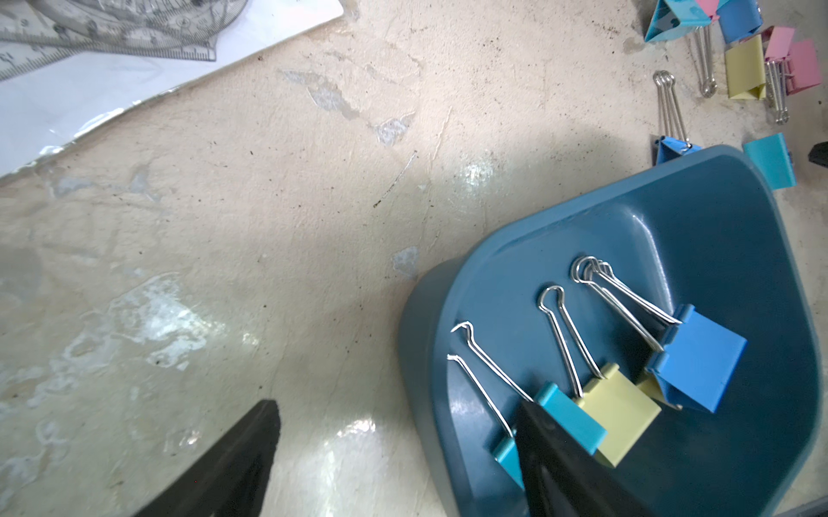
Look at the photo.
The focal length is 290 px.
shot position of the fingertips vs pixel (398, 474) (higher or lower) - higher
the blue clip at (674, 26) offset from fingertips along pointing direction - 220 millimeters
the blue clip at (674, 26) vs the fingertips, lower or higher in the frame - higher
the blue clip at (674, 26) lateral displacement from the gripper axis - 216 millimeters to the right
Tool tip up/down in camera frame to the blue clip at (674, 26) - up
